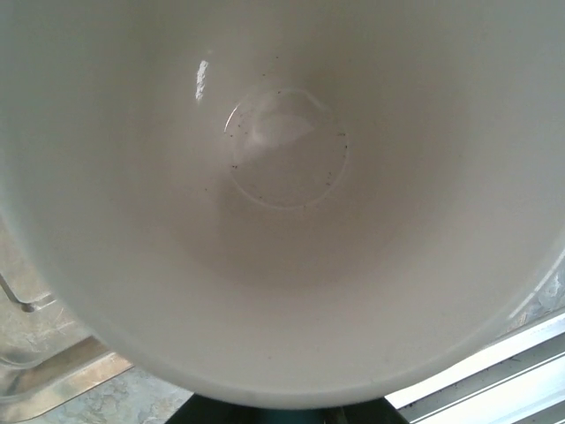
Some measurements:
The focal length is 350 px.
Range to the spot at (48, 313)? 155 mm.
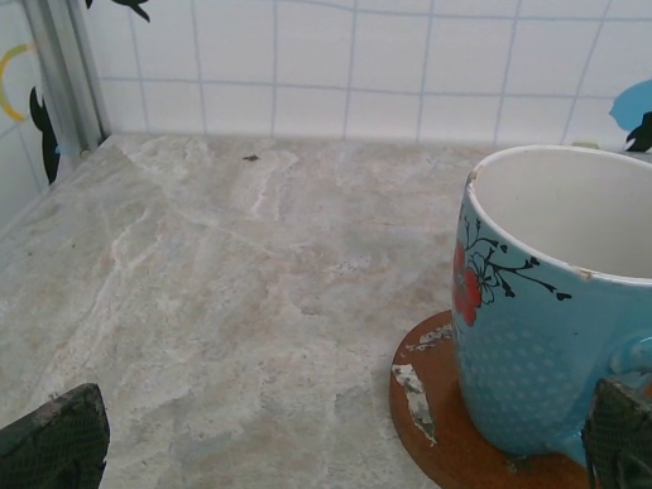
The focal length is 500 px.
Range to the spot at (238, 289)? 296 mm.
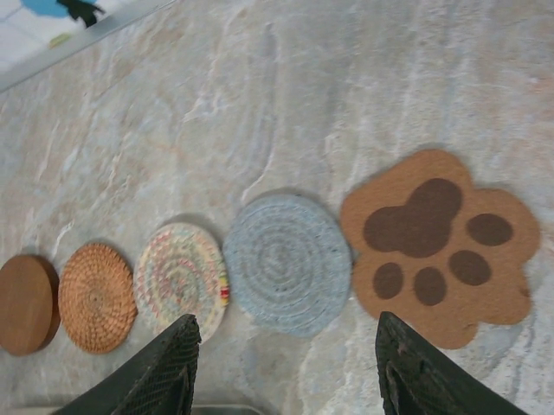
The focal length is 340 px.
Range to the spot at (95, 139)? 360 mm.
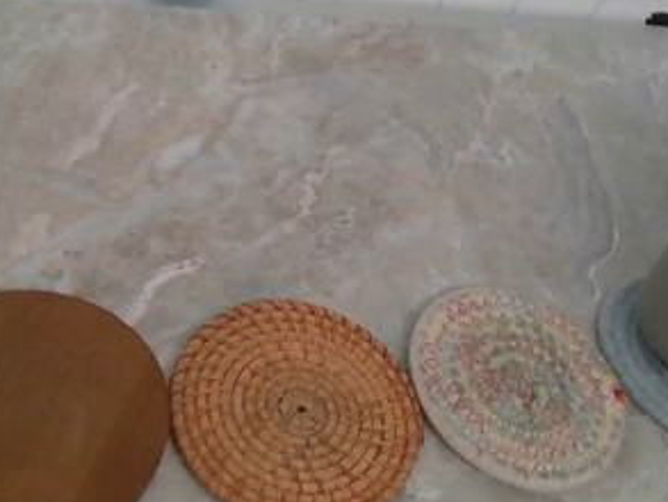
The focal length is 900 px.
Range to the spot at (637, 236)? 511 mm.
